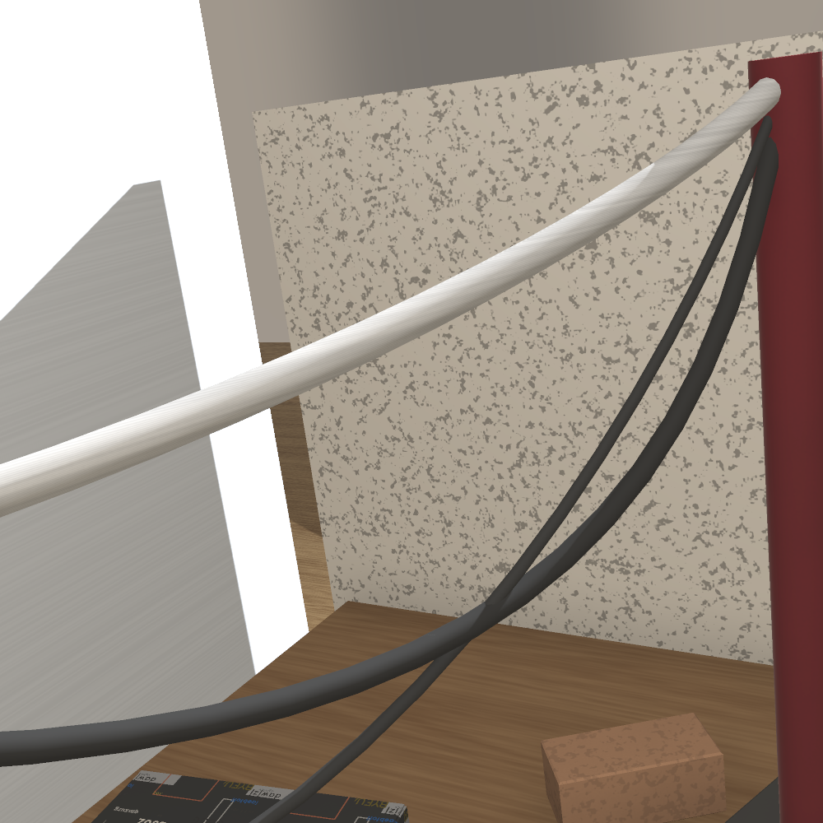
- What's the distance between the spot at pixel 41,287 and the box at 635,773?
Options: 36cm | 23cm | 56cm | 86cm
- 36cm
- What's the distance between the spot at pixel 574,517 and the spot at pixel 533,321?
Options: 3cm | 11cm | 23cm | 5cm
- 11cm
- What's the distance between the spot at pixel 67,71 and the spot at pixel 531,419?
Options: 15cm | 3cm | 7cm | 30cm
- 30cm
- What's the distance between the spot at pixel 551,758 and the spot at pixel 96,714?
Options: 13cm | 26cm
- 26cm
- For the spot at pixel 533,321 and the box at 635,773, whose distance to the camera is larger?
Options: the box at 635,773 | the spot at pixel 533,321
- the spot at pixel 533,321
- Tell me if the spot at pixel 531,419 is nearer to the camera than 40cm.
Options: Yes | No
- No
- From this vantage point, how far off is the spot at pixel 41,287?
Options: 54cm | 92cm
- 54cm
